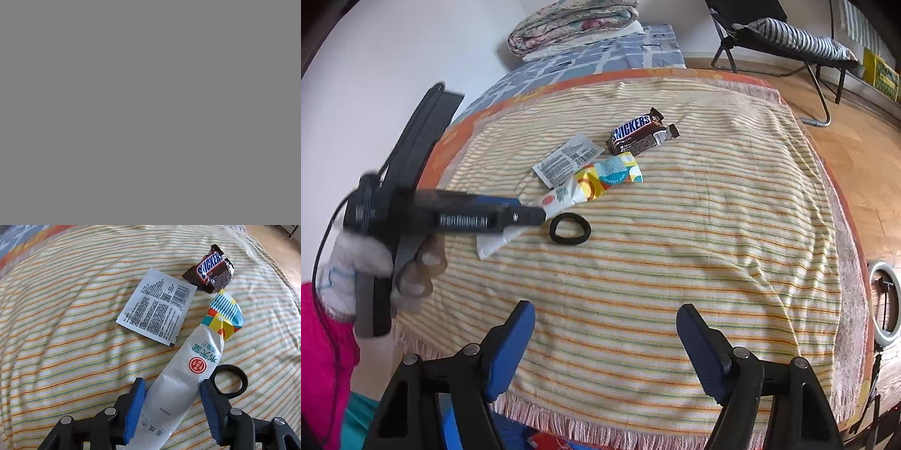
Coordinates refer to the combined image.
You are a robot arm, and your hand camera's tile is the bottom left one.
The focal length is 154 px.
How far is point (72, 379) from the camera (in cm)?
11.3
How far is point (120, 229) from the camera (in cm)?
19.5
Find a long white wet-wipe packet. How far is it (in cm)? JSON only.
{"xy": [170, 398], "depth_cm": 11.4}
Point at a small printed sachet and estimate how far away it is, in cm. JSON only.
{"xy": [157, 309], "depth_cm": 14.8}
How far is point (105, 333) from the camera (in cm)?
13.3
